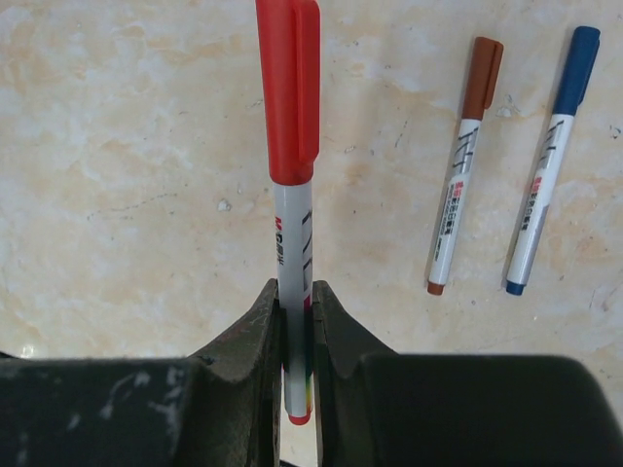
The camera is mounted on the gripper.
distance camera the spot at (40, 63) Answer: 24 cm
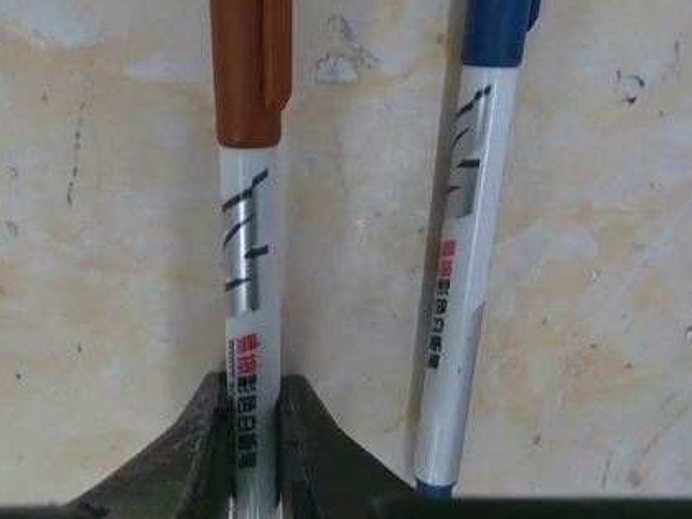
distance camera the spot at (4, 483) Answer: 15 cm
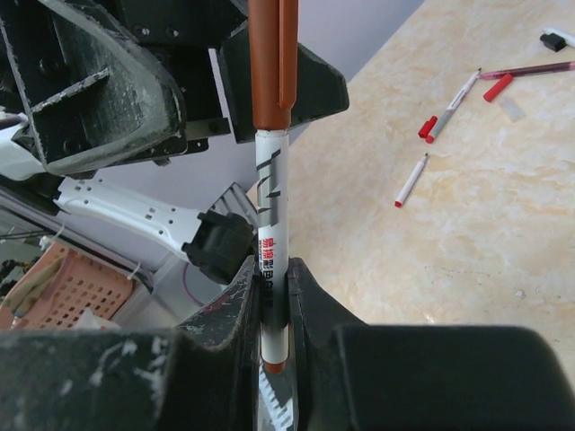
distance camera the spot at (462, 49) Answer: 55 cm
